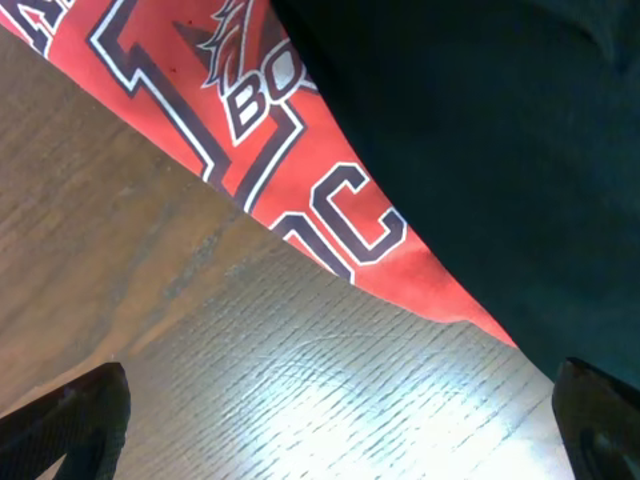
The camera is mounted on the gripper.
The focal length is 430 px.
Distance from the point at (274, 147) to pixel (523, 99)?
About 0.117 metres

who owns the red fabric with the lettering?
Can't tell from the photo.

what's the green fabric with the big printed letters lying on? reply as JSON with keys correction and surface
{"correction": "the lettered fabric is red, not green", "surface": "brown wood-grain surface"}

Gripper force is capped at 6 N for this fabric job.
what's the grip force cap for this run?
6 N

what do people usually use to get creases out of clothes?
An iron or a steamer.

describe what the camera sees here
Red fabric with dark, white-edged lettering and a dark cloth lie on a brown wood-grain surface, with black gripper tips at the lower corners.

